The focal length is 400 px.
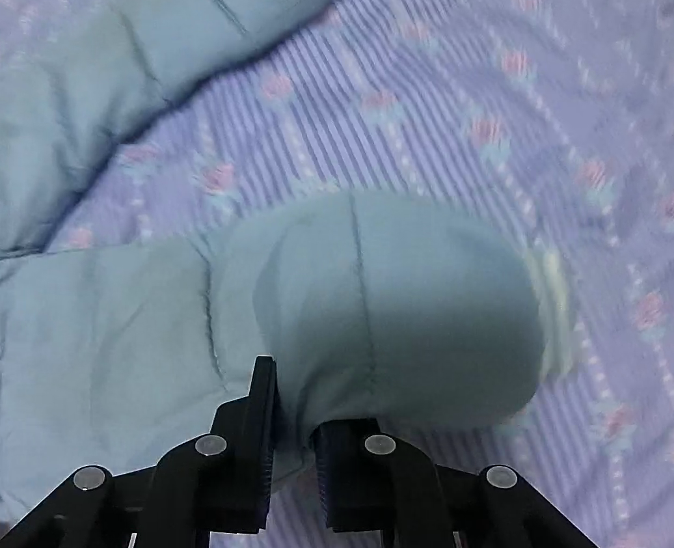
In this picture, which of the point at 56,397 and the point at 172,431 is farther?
the point at 56,397

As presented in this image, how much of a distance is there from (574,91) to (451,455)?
9.17 inches

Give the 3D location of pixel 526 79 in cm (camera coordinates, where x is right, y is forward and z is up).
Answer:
(12.7, 21.8, 12.3)

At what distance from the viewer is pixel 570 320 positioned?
18.8 centimetres

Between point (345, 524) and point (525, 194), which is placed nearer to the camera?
point (345, 524)

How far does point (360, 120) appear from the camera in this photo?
0.224m

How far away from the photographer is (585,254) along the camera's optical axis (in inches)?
7.60

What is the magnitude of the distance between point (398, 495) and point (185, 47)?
27.6 centimetres

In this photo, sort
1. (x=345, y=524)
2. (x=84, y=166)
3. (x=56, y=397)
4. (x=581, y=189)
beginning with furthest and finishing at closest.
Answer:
(x=84, y=166)
(x=581, y=189)
(x=56, y=397)
(x=345, y=524)

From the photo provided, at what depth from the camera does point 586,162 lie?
0.202 metres

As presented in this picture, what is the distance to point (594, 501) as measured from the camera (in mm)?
163

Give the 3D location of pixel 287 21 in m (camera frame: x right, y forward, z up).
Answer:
(-0.030, 0.236, 0.174)

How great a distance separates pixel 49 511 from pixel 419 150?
22.4cm

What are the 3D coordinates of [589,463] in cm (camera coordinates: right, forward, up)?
(14.1, 16.9, -10.3)

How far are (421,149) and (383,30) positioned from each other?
0.099 metres

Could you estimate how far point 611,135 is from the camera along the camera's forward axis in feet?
0.665

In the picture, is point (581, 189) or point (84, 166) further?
point (84, 166)

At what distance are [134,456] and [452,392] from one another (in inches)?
5.05

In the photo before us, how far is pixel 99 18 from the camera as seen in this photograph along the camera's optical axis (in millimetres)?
238

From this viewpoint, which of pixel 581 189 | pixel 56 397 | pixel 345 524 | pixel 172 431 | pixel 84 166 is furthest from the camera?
pixel 84 166

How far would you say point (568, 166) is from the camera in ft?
0.668

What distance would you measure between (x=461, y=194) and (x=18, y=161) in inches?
11.94

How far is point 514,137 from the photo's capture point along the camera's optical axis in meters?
0.211
